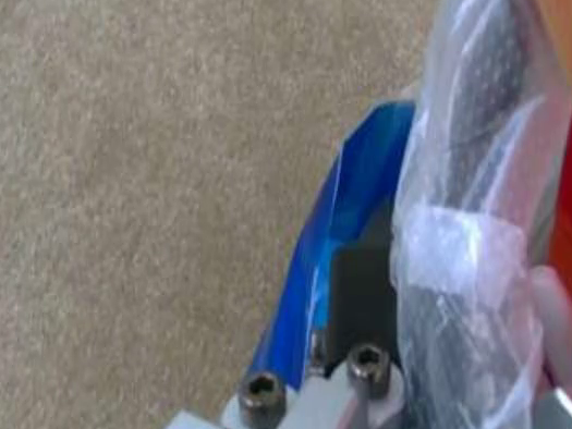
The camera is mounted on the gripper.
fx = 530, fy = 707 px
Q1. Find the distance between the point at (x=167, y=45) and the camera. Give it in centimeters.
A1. Around 44.1 cm

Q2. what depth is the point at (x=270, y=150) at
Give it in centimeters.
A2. Around 42.4 cm

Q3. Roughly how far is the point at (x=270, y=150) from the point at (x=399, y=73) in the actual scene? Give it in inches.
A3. Around 5.0 in

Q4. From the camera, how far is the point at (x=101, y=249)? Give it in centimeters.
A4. Around 39.1 cm

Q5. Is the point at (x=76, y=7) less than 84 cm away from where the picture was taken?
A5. Yes

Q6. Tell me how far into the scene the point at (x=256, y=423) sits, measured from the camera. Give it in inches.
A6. Around 3.7 in

